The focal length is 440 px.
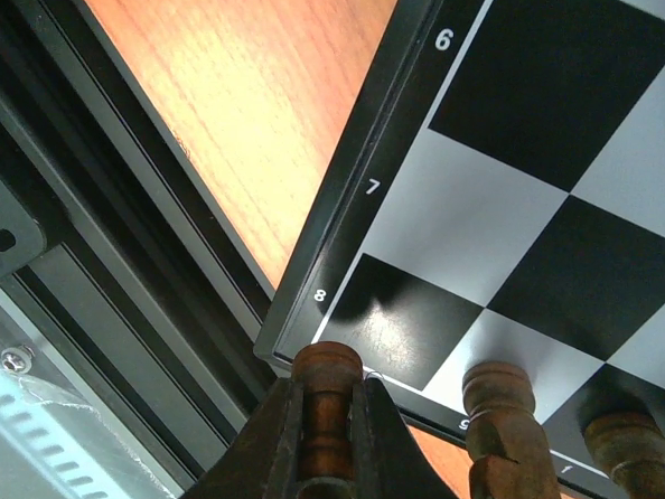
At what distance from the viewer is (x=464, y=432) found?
12.3 centimetres

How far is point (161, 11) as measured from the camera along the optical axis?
0.333ft

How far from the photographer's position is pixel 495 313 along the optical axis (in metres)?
0.10

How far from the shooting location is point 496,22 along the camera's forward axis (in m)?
0.08

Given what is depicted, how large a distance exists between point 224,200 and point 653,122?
98 millimetres

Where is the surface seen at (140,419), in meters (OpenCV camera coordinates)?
(-0.080, 0.071, 0.180)

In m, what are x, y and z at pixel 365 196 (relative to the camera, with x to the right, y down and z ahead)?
(0.007, -0.012, 0.097)

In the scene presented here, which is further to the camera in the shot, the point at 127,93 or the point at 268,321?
the point at 127,93

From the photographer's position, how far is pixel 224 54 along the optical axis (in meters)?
0.10

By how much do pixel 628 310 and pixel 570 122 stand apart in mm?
45

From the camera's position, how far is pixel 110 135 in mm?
145

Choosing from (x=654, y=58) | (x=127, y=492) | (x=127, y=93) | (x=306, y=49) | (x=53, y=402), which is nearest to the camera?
(x=654, y=58)

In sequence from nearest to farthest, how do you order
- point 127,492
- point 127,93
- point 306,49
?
point 306,49
point 127,93
point 127,492

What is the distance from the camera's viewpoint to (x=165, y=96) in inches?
4.37

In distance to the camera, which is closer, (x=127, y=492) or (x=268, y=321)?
(x=268, y=321)

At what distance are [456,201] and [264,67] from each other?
0.06 m

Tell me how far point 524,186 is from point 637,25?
32 mm

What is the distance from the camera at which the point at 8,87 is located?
0.416ft

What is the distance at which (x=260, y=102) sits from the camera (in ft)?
0.35

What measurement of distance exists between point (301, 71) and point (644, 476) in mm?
121

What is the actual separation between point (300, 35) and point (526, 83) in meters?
0.05

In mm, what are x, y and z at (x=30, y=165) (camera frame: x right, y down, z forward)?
(-93, -26, 132)

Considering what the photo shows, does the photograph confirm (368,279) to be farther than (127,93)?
No
